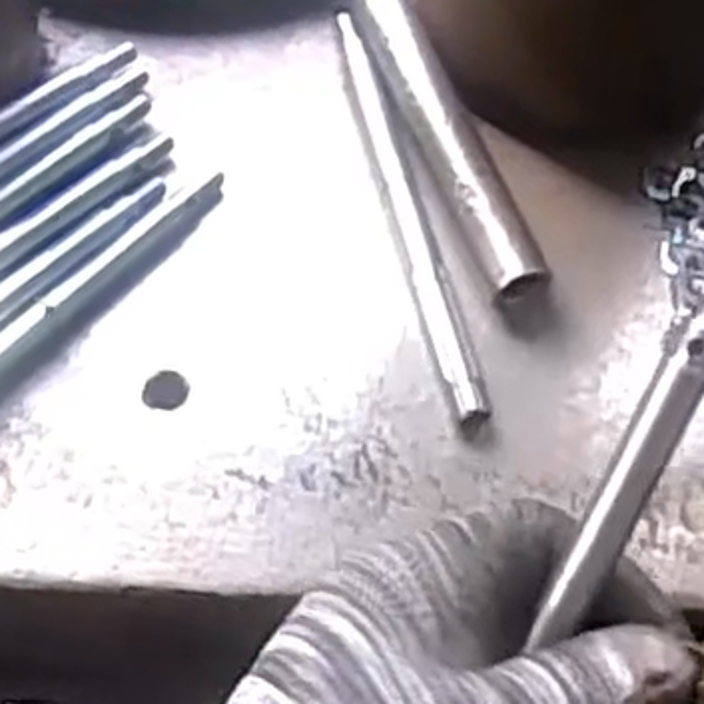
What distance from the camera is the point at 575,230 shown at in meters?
0.47

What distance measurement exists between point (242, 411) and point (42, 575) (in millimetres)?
78

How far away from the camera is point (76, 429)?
0.41 m

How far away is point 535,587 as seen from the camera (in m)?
0.32

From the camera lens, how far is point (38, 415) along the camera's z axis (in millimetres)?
408

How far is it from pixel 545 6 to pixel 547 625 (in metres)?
0.21

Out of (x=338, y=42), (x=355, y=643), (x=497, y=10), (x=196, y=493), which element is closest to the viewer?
(x=355, y=643)

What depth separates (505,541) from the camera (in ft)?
1.03

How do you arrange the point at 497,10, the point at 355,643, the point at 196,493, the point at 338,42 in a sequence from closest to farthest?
the point at 355,643, the point at 196,493, the point at 497,10, the point at 338,42

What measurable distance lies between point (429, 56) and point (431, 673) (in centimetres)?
24.9

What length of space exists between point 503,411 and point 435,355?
27mm

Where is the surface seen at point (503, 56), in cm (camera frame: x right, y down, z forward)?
(5.1, -10.0, 45.5)

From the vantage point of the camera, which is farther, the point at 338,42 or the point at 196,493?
the point at 338,42

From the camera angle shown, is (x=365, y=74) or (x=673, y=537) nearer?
(x=673, y=537)

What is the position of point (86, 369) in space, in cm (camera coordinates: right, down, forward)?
(-8.3, 0.6, 41.9)

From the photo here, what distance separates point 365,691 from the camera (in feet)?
0.91

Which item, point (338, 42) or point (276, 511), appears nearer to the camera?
point (276, 511)

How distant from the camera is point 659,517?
41.4 centimetres

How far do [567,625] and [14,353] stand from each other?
0.19m

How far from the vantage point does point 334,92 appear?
0.48 meters

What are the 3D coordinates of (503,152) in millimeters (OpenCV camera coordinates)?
(53, -70, 475)

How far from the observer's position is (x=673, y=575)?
0.41 metres

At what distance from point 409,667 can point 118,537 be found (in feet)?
0.45
